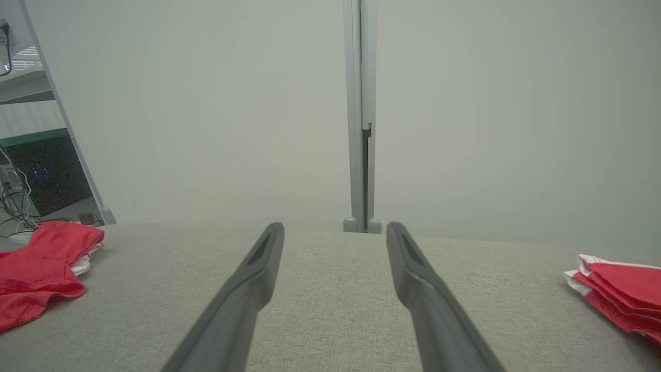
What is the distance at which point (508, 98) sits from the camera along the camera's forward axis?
53.2cm

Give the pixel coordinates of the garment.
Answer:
(36, 268)

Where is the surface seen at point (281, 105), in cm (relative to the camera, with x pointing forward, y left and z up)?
(65.4, 12.8, 26.3)

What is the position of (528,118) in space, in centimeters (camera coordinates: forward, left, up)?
(53.6, -42.3, 19.2)

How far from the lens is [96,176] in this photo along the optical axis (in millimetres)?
903

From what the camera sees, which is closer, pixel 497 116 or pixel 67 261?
pixel 67 261

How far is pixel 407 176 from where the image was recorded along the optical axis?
652 mm

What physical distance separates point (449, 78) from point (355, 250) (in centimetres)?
44.8

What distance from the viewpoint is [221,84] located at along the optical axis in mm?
667

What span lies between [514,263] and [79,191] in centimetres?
232.4

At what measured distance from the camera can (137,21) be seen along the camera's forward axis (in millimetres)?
648

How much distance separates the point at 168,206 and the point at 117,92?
378mm

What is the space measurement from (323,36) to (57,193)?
191.4 cm

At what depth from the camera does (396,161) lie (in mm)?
645

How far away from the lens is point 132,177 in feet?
2.835

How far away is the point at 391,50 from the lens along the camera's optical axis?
553 millimetres

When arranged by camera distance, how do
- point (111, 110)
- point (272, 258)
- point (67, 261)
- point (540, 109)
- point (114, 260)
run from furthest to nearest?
point (111, 110)
point (540, 109)
point (114, 260)
point (67, 261)
point (272, 258)

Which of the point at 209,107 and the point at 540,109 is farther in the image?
the point at 209,107
